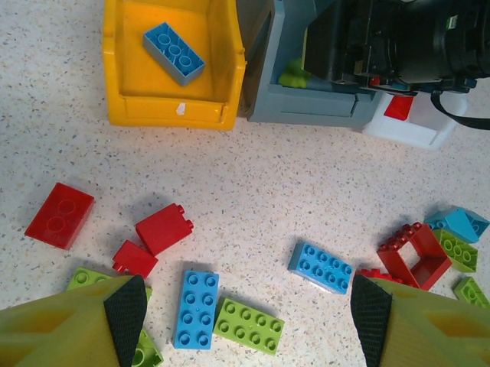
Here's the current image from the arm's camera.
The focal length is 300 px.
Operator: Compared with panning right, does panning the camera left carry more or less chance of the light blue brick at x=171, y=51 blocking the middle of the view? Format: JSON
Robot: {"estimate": "more"}
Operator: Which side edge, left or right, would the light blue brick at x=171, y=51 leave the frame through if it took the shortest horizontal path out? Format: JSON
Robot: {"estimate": "left"}
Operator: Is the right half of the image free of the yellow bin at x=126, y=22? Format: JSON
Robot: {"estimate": "yes"}
